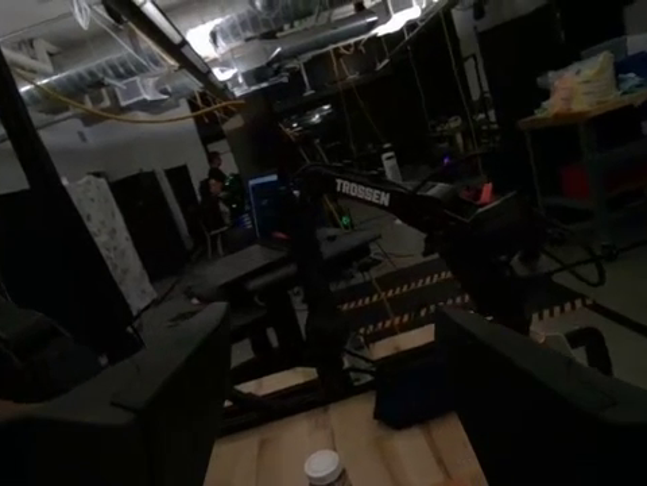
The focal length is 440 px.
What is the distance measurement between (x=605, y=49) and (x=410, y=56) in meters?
2.83

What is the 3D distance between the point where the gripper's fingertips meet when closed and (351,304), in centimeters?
330.7

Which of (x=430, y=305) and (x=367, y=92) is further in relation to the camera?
(x=367, y=92)

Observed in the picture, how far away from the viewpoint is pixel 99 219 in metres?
4.20

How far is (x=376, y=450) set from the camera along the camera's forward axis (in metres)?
0.67

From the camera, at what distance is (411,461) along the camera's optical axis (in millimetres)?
633

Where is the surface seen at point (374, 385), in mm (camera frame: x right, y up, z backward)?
(93, -266, -825)

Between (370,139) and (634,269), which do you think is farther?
(370,139)

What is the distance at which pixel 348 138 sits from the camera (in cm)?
544.3

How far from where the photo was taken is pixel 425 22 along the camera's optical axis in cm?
513.8

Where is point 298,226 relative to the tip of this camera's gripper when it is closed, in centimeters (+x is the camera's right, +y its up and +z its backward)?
(-4.8, 4.8, -63.3)

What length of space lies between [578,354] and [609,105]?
2430 millimetres

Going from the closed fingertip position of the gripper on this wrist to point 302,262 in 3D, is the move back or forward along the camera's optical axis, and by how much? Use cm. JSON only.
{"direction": "forward", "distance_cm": 65.8}

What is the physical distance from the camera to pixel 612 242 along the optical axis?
3001 mm

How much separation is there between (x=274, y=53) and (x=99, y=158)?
7.899 feet

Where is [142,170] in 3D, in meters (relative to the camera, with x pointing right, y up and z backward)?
(-2.169, 0.861, -5.122)

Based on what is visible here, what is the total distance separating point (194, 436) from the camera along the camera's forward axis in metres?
0.08

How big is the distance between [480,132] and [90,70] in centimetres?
414.4

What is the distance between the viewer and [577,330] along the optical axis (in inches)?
29.06

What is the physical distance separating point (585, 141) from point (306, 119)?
3372mm

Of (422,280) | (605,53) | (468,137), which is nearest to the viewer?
(605,53)

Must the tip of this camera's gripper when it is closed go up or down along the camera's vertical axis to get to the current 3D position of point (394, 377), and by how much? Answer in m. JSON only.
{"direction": "down", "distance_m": 0.224}

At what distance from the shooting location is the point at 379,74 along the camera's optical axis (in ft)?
17.63

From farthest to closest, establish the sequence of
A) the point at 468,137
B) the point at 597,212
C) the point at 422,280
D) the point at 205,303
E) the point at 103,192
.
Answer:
the point at 468,137 > the point at 103,192 > the point at 422,280 > the point at 597,212 > the point at 205,303

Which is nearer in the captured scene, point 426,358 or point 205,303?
point 426,358

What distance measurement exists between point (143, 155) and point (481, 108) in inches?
156.44

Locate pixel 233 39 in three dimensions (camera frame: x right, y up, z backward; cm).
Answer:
(-93.8, 210.9, -451.3)
